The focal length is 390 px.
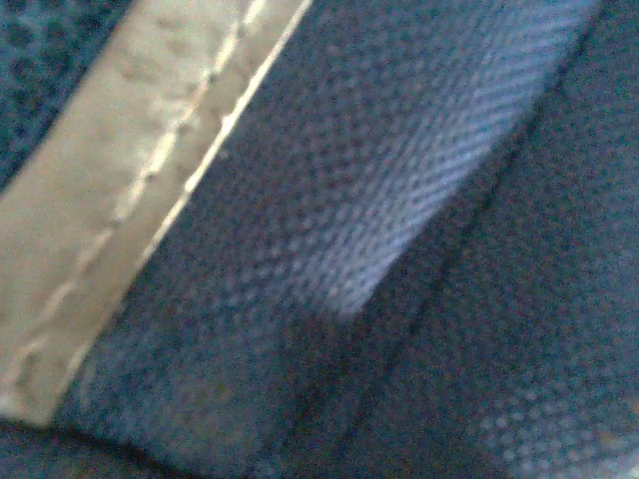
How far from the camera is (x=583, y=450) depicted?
5.4 cm

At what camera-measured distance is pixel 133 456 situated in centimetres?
5.8

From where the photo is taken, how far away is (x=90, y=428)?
5.8cm

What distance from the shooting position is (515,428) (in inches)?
2.22

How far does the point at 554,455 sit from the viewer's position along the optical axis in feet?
0.182

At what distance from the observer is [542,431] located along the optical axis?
5.6cm
